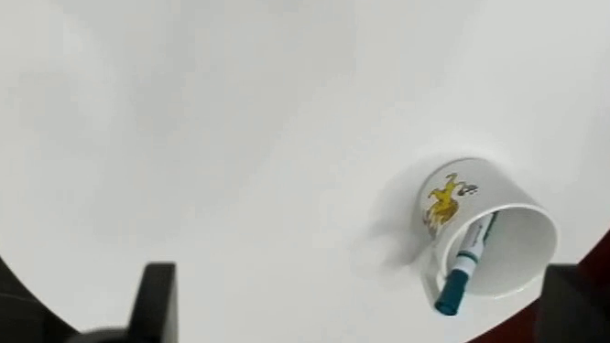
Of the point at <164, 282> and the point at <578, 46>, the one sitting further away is the point at <578, 46>.
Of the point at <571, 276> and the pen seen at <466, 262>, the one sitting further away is the pen seen at <466, 262>.
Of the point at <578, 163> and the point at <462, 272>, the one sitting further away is the point at <578, 163>.
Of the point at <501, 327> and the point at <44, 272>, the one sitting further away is the point at <501, 327>.
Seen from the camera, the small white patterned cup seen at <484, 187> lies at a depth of fifty-four centimetres.
